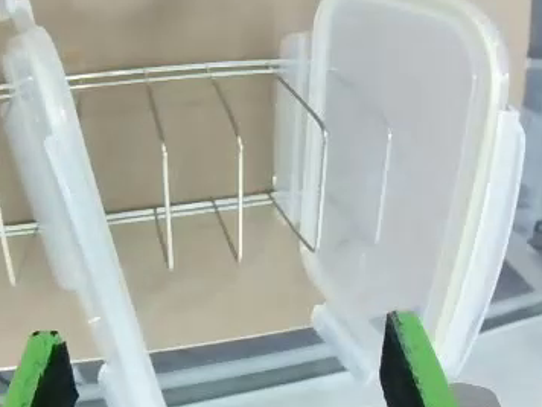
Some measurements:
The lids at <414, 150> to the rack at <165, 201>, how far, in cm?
16.7 centimetres
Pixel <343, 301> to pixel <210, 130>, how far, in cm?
13.0 centimetres
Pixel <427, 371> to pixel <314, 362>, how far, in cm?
155.0 centimetres
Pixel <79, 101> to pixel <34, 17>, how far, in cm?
5.7 centimetres
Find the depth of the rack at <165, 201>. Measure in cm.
34.3 centimetres
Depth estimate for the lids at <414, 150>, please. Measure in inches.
9.5 inches
